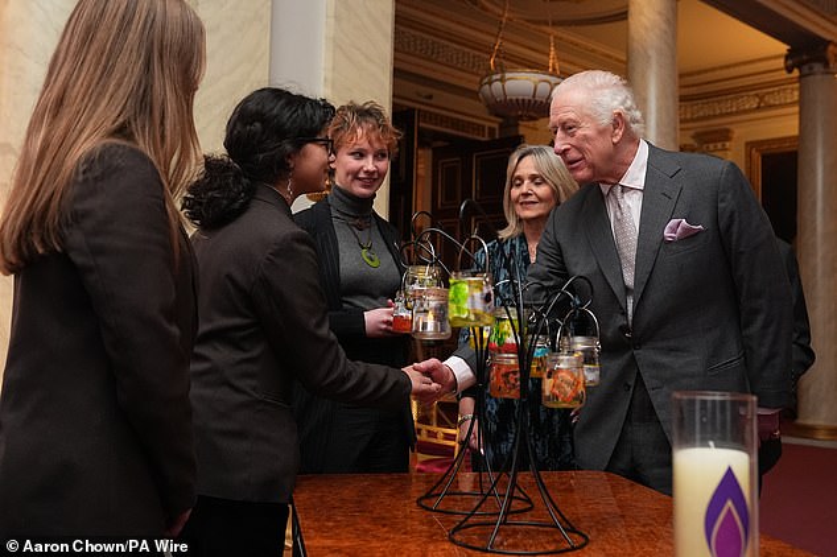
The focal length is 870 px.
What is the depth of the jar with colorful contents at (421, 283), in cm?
157.7
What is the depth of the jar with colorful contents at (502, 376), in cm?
158.1
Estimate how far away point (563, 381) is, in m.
1.466
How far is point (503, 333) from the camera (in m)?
1.604
